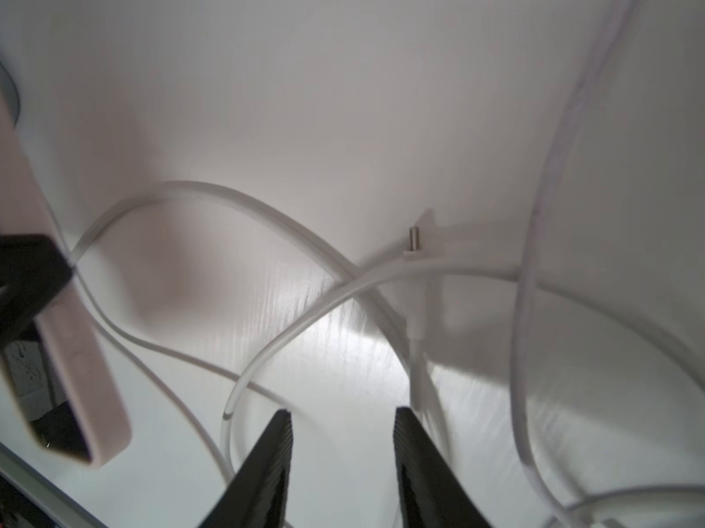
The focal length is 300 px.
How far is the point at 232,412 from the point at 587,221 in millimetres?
171

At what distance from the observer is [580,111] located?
0.081m

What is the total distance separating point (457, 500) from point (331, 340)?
0.071 meters

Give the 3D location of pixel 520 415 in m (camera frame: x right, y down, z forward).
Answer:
(0.059, 0.050, 0.106)

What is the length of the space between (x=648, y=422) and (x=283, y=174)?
142mm

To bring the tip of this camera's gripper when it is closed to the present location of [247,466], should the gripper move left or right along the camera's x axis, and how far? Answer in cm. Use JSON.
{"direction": "left", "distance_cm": 2.3}

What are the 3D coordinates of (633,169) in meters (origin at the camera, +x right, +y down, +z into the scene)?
(0.075, -0.024, 0.080)

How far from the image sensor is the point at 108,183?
0.484ft

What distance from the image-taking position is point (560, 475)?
107 mm

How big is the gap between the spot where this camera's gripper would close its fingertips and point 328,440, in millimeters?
52

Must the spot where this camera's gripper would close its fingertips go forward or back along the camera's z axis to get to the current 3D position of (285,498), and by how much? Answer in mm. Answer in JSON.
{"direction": "back", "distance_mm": 34}

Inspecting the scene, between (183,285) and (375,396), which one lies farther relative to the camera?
(183,285)

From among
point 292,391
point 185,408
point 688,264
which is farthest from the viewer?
point 185,408

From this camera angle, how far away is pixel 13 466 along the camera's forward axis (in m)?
0.292

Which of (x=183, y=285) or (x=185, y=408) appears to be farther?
(x=185, y=408)

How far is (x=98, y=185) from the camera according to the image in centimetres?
15.0

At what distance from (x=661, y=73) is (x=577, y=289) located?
0.054 m

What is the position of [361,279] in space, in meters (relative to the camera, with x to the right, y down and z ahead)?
(0.003, 0.005, 0.114)

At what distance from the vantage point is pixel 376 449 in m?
0.131

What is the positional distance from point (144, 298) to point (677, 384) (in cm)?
21.9

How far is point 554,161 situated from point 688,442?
8.8cm

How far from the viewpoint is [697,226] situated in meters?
0.079

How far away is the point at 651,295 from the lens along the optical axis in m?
0.085

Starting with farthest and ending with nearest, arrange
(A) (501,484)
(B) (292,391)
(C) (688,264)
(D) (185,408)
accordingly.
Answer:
(D) (185,408) → (B) (292,391) → (A) (501,484) → (C) (688,264)

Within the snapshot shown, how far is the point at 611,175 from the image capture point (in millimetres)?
82

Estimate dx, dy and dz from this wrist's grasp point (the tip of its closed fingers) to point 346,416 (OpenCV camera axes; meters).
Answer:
(-0.002, 0.014, 0.037)
